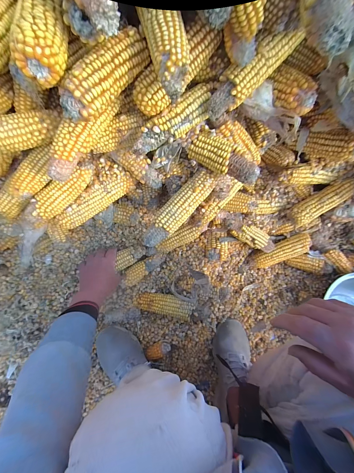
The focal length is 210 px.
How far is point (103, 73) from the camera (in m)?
0.247
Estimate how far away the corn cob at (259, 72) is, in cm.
31.0
